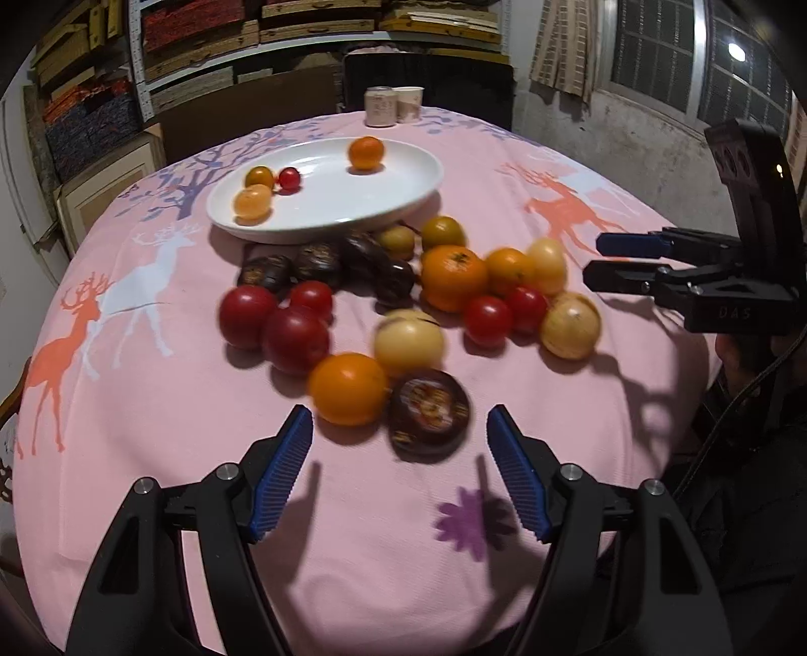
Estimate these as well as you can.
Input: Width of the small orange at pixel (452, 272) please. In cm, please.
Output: About 4.3 cm.
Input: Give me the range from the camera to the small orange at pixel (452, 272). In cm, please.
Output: Around 18.4 cm.
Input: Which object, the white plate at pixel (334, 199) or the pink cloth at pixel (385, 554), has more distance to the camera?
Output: That's the white plate.
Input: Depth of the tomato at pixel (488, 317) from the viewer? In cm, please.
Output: Somewhere near 17.3 cm.
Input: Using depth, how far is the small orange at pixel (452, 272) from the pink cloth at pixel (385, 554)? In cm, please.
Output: Roughly 15.6 cm in a straight line.
